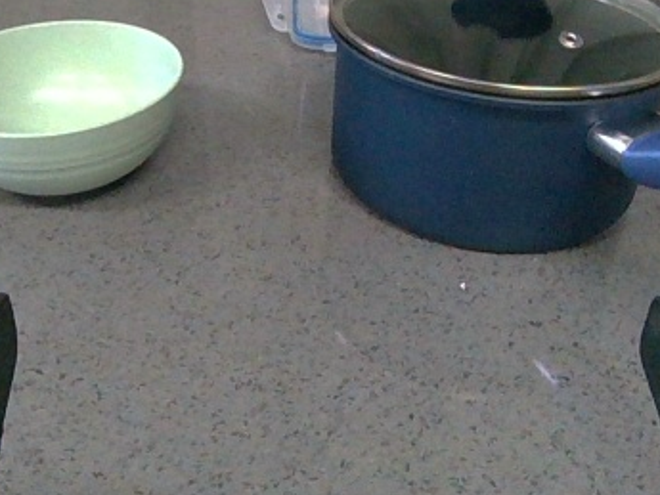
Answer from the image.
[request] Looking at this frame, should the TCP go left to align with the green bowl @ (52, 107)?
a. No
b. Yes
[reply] b
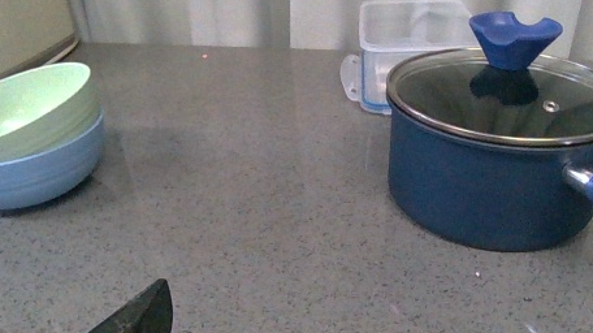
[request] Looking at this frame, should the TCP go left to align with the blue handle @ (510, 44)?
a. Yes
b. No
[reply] b
